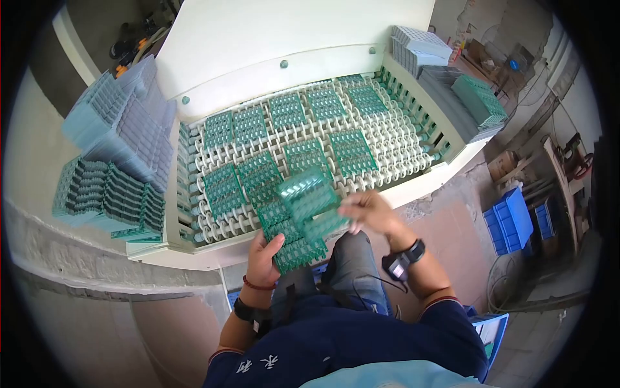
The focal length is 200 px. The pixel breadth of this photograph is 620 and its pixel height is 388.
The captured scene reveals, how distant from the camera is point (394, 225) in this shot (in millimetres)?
315

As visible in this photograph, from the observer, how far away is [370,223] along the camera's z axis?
0.326 metres

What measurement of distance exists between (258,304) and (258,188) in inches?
9.91

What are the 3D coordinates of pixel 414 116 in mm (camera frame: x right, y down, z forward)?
(345, -221, 525)

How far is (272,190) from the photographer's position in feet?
1.436

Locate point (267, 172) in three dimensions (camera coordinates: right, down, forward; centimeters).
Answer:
(-8.6, -3.4, 45.7)

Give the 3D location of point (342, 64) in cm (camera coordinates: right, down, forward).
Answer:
(12.3, -39.5, 54.4)

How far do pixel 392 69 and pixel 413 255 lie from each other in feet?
1.847

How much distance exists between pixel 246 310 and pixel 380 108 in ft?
2.015

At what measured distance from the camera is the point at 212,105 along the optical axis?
1.712 feet

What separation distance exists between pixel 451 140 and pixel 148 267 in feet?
3.735

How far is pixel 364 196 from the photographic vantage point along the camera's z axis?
0.343 m

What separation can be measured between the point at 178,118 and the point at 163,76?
0.150m

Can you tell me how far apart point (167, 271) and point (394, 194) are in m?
1.082

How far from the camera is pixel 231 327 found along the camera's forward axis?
0.306m

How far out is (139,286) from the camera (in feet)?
1.557

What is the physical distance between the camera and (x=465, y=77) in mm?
296

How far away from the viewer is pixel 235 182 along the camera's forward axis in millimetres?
453
